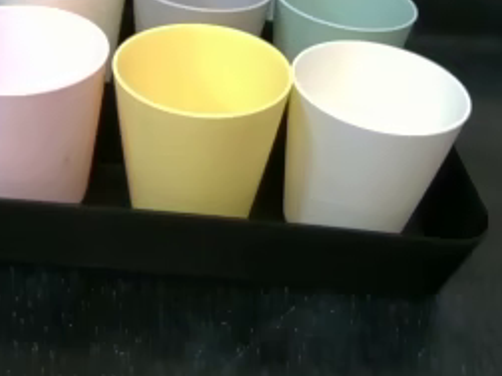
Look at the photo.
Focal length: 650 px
Looking from the camera, on which side of the pink cup located at column 14, row 100 would you find the white cup located at column 375, row 132, left or right? Answer in JSON. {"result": "right"}
Moving rightward in the image from the white cup located at column 375, row 132, is the gripper heading toward or away from the pink cup located at column 14, row 100? Answer in JSON. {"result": "away from"}
